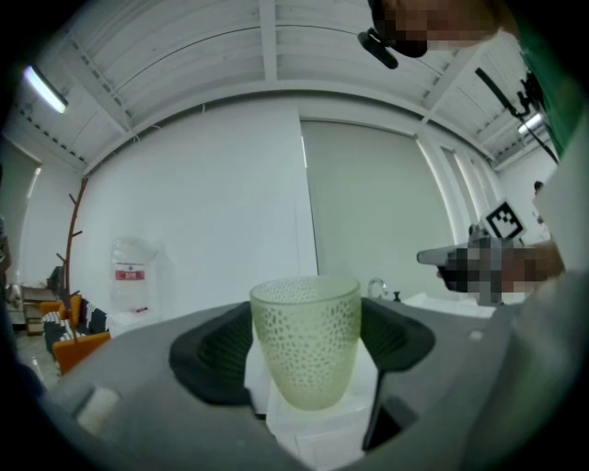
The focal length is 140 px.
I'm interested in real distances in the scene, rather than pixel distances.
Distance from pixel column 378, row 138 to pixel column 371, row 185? 671mm
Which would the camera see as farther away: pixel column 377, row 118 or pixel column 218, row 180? Pixel column 377, row 118
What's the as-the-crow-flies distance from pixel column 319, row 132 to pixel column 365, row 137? 481mm
